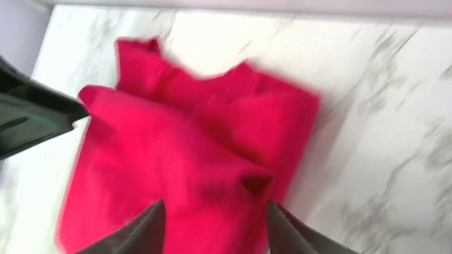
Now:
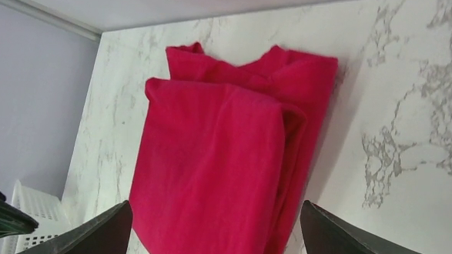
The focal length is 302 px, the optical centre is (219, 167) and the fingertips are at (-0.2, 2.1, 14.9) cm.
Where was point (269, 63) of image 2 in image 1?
[235, 83]
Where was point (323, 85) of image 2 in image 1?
[300, 131]
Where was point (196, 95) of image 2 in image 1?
[140, 116]
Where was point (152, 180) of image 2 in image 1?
[84, 204]
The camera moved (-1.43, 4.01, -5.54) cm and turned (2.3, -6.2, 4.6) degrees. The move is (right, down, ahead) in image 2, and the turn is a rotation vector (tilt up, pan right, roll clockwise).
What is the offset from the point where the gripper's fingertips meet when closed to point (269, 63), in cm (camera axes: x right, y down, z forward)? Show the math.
Match in image 1: (235, 83)
Lens distortion: small
Without the rotation = (235, 83) rotated by (-2.3, 6.2, -4.6) degrees = (261, 93)
Shift in y = 93 − 63 = 30 px
Pixels from centre = 93 − 167 = -74 px
Depth = (focal length × move down − pixels from centre × move ahead) / shift = (302 × 4.01 − (-74) × (-5.54)) / 30 = (1211.02 − 409.96) / 30 = 801.06 / 30 = 26.7 cm
Right of the camera = (x − centre x) × depth / focal length = (269 − 219) × 26.7 / 302 = 4.4 cm
Down from the camera = (y − centre y) × depth / focal length = (63 − 167) × 26.7 / 302 = -9.2 cm
Offset = (right, down, depth) − fingertips = (4.4, -9.2, 26.7) − (-0.2, 2.1, 14.9) = (4.6, -11.3, 11.8) cm
Between the fingers? no
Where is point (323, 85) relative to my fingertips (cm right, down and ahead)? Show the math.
Match in image 1: (300, 131)
Lens distortion: small
Without the rotation = (300, 131) rotated by (-2.3, 6.2, -4.6) degrees = (333, 134)
Shift in y = 134 − 85 = 49 px
Pixels from centre = 134 − 167 = -33 px
Depth = (focal length × move down − pixels from centre × move ahead) / shift = (302 × 4.01 − (-33) × (-5.54)) / 49 = (1211.02 − 182.82) / 49 = 1028.2 / 49 = 21.0 cm
Right of the camera = (x − centre x) × depth / focal length = (323 − 219) × 21.0 / 302 = 7.2 cm
Down from the camera = (y − centre y) × depth / focal length = (85 − 167) × 21.0 / 302 = -5.7 cm
Offset = (right, down, depth) − fingertips = (7.2, -5.7, 21.0) − (-0.2, 2.1, 14.9) = (7.4, -7.8, 6.1) cm
Between the fingers? no
